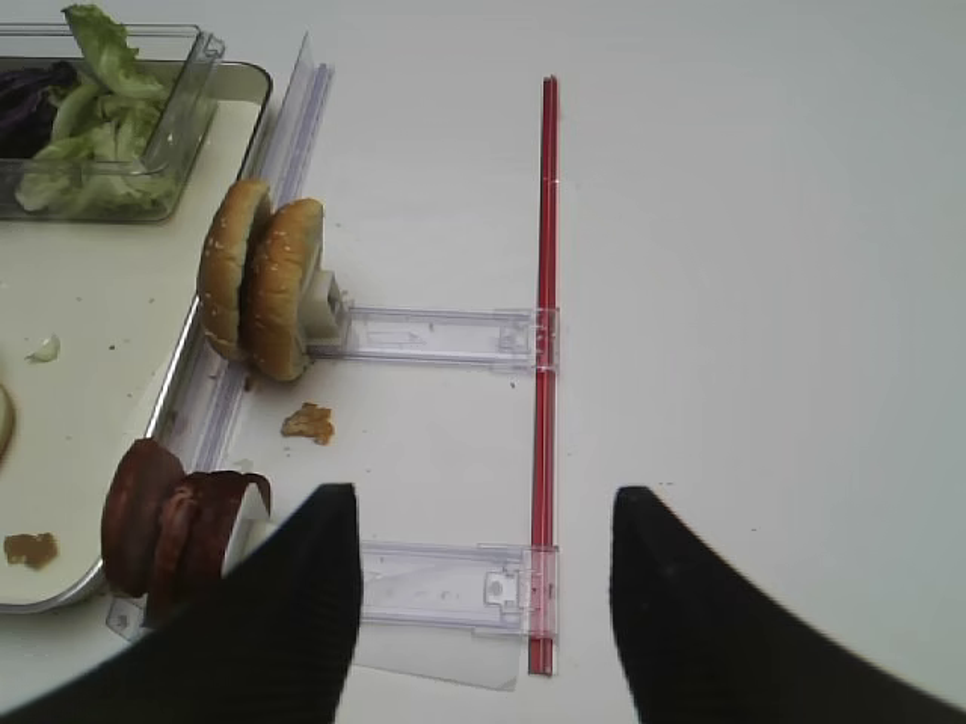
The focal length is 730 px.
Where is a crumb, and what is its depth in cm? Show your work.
Location: (310, 421)
Endpoints: (289, 418), (332, 427)
Size in pixels = √((332 − 289)² + (427 − 418)²) = 44 px
Physical size ≈ 2.2 cm
Distance = focal length × physical size ÷ size in pixels = 730 × 2.2 ÷ 44 = 36.5 cm
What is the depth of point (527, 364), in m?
0.392
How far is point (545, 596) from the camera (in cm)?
32.3
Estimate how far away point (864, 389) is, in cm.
38.2
